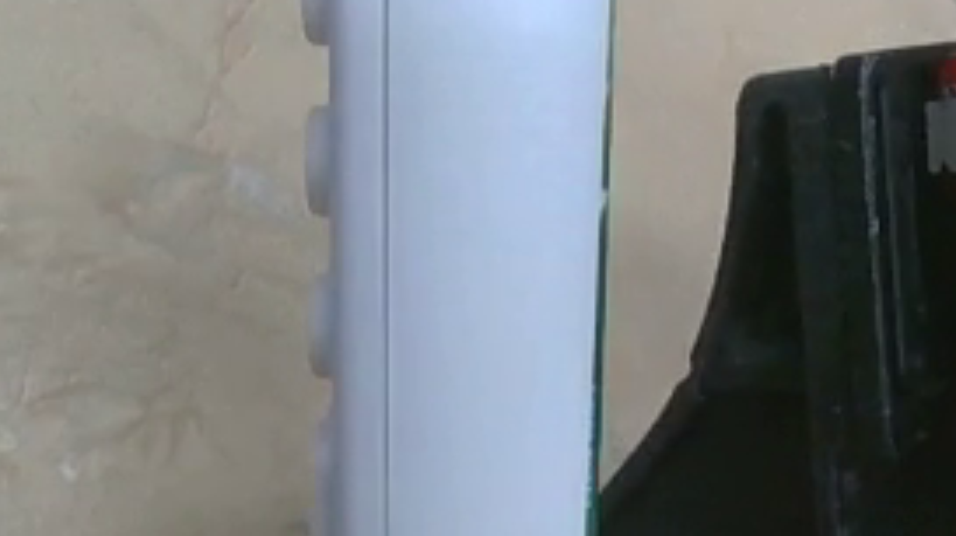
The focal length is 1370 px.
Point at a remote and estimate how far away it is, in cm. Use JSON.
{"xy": [470, 138], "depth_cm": 8.4}
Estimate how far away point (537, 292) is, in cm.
8.9
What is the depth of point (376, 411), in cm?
8.8
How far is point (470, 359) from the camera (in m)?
0.09
